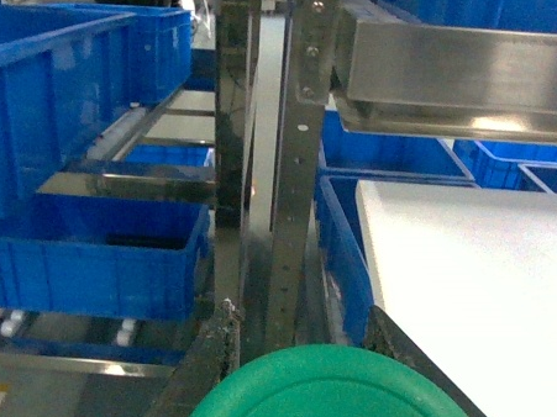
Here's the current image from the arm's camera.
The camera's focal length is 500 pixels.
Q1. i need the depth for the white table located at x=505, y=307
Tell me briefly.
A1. The depth is 441 mm.

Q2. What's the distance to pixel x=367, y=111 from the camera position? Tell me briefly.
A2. I'd estimate 514 mm.

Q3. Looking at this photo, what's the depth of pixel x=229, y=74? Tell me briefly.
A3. It's about 578 mm away.

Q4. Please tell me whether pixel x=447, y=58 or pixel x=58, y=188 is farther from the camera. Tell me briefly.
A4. Pixel x=58, y=188 is the farther one.

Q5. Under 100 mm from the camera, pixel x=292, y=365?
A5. yes

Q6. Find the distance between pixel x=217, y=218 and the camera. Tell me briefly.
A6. I'd estimate 693 mm.

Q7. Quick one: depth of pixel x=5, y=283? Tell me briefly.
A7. Approximately 939 mm.

